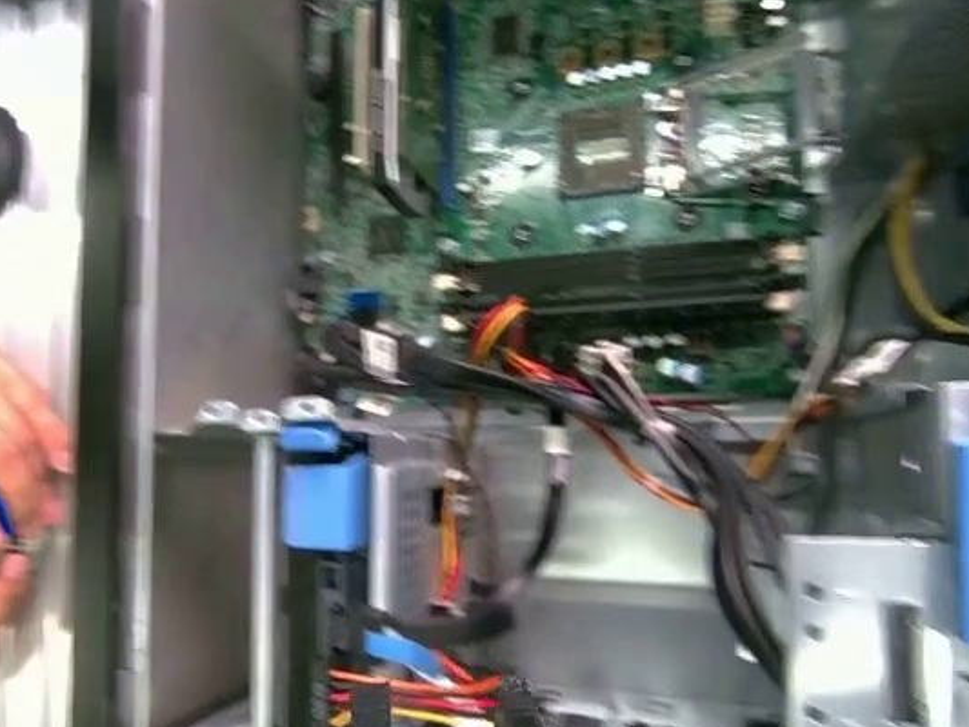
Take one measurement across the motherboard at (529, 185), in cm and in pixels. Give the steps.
Actual span: about 24.4 cm
Endpoints: (306, 181), (806, 190)
Apparent span = sqrt((806 - 306)^2 + (190 - 181)^2) = 500 px
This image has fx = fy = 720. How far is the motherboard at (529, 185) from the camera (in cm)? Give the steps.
Depth = focal length * actual span / apparent span = 720 * 24.4 / 500 = 35.1 cm
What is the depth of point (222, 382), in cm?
32.2
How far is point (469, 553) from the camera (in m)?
0.338
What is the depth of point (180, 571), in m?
0.292
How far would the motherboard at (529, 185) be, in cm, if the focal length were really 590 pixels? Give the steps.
Depth = focal length * actual span / apparent span = 590 * 24.4 / 500 = 28.8 cm
